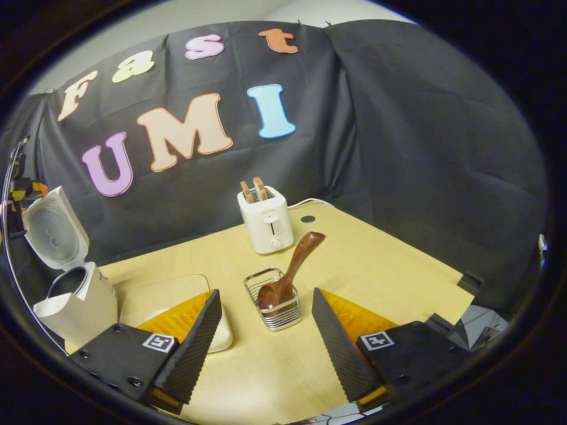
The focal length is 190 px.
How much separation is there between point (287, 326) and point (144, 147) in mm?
864

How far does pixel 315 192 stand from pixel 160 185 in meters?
0.71

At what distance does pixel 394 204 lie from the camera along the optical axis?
0.84m

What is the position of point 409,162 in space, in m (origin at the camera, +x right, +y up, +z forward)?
(0.587, 0.262, 0.703)

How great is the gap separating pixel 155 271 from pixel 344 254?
2.024 feet

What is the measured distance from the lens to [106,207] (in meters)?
0.57

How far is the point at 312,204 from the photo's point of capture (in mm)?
866

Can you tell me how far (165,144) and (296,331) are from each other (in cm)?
84.5

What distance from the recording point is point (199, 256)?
0.59 meters

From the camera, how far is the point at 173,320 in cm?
8.3

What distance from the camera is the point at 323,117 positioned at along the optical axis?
804 mm

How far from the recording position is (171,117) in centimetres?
59.8

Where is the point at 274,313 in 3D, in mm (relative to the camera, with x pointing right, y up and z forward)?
(-12, -190, 275)

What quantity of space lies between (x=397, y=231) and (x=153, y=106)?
4.401 ft

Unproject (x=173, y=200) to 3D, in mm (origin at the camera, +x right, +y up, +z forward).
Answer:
(-471, 60, 715)

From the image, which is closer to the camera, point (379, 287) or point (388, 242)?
point (379, 287)

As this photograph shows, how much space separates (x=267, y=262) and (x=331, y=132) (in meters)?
0.75

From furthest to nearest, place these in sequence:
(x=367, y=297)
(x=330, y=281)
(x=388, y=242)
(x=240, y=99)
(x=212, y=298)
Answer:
(x=240, y=99)
(x=388, y=242)
(x=330, y=281)
(x=367, y=297)
(x=212, y=298)

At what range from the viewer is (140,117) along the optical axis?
0.53m

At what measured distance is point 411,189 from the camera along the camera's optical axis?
73.8 cm

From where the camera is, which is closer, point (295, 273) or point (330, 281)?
point (295, 273)

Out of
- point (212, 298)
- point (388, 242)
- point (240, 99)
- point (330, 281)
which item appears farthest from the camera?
point (240, 99)

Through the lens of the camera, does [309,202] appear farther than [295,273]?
Yes
